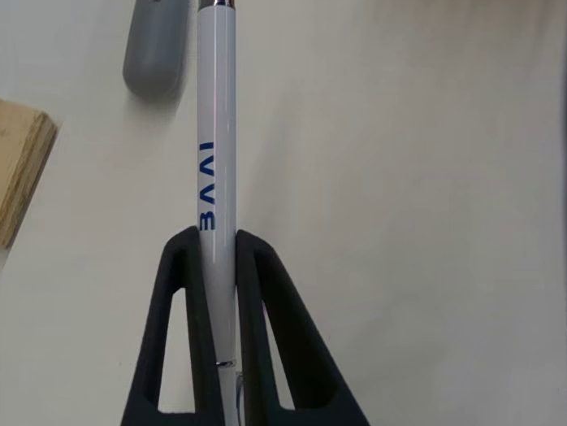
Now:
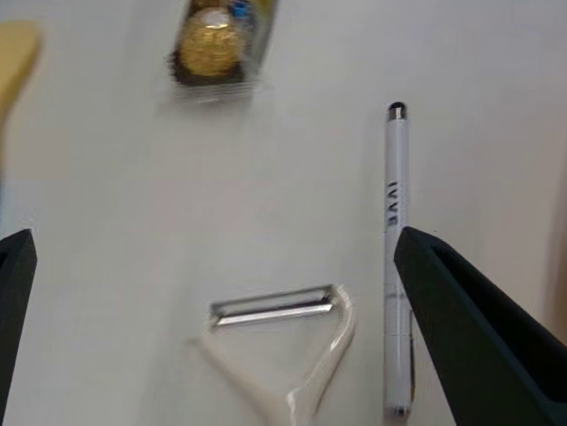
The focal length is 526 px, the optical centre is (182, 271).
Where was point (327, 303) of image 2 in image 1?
out of view
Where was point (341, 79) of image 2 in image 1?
out of view
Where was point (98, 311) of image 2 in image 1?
out of view
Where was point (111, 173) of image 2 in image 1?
out of view
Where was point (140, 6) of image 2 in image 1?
out of view
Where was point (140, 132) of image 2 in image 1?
out of view
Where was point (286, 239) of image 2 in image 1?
out of view
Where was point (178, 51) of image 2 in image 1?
out of view
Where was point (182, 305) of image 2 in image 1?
out of view
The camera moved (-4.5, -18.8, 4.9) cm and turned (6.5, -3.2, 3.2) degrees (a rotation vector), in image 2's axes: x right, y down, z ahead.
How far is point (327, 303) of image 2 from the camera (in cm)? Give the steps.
Match in image 1: out of view, so can't triangulate
Depth ~ 22.8 cm
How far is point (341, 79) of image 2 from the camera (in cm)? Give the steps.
Match in image 1: out of view, so can't triangulate
Depth ~ 26.0 cm
